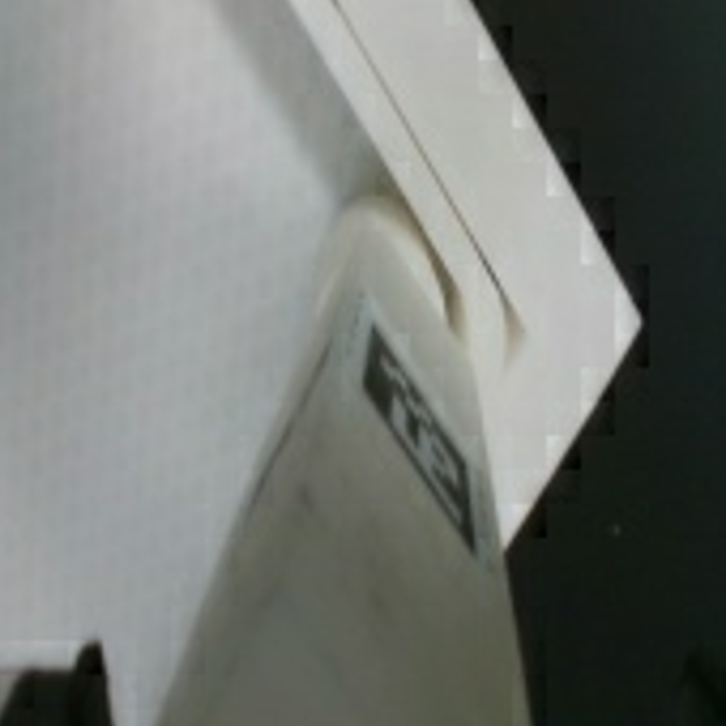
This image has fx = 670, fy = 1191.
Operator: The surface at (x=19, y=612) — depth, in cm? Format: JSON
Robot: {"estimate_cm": 19.9}
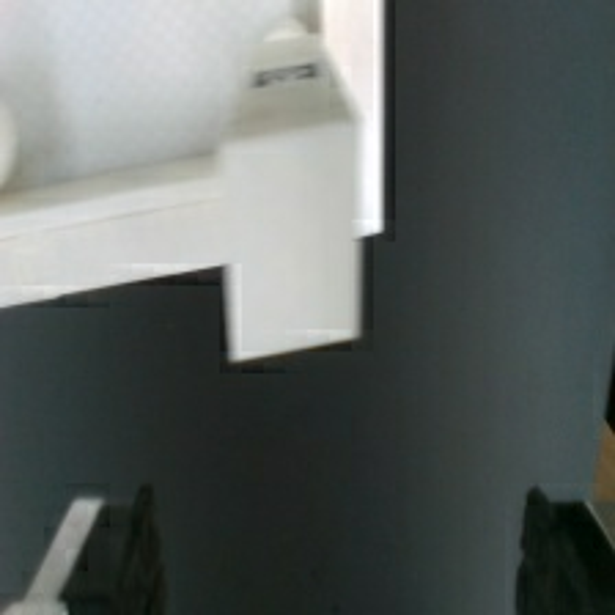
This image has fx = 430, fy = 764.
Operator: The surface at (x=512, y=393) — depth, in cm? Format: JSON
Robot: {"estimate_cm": 28.5}
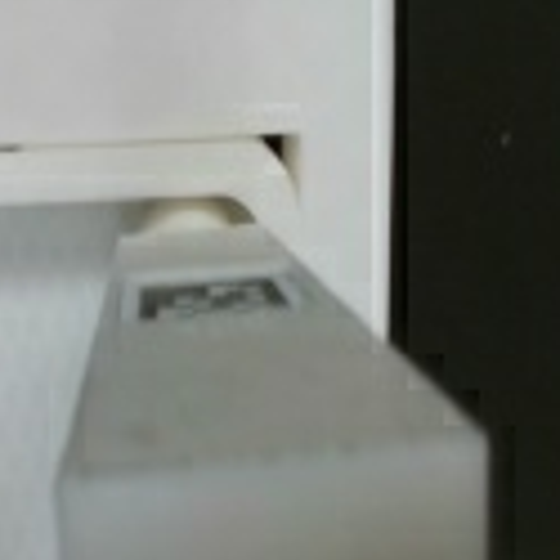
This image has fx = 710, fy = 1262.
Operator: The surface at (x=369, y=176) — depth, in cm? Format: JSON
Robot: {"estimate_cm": 16.2}
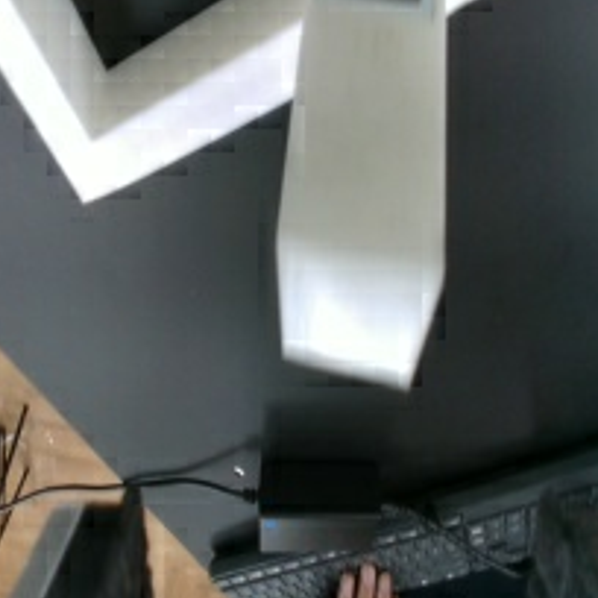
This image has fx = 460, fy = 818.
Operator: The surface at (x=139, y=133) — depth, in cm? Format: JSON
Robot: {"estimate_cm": 22.2}
